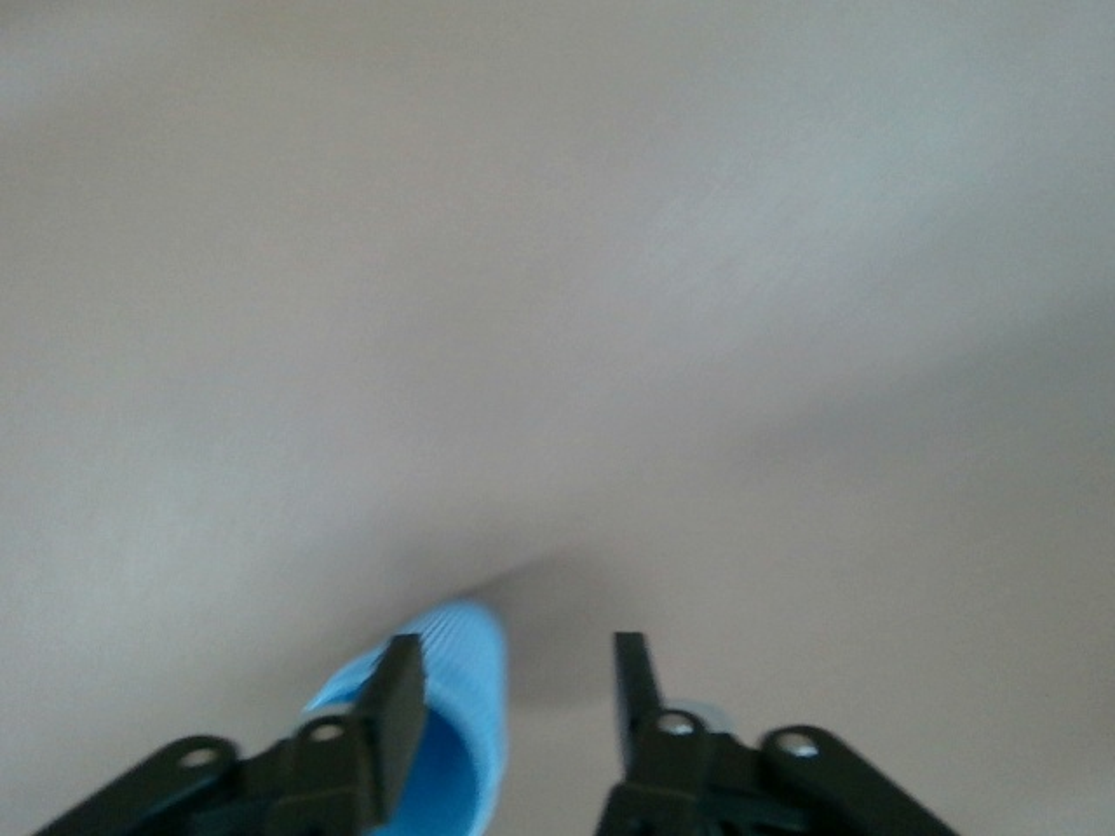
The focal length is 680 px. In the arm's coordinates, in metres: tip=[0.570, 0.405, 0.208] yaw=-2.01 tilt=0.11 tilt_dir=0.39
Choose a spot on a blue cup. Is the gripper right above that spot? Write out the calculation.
Blue cup: pixel (450, 791)
Where the gripper would land: (569, 510)
Offset right in the image ≈ -0.043 m
Offset up in the image ≈ -0.094 m
Image right, in the arm's axes = (cos(yaw), sin(yaw)) = (cos(-2.01), sin(-2.01)) = (-0.425, -0.905)
Image up, in the arm's axes = (-sin(yaw), cos(yaw)) = (0.905, -0.425)
Move = offset right × image right + offset up × image up = -0.043 × (-0.425, -0.905) + (-0.094) × (0.905, -0.425) = (-0.067, 0.079) m
Target = tip + move = (0.570, 0.405) + (-0.067, 0.079) = (0.503, 0.484) m
Distance to move = √((-0.067)² + 0.079²) = 0.104 m
Lined up (within 0.02 m)? 0.104 ≥ 0.02, so no
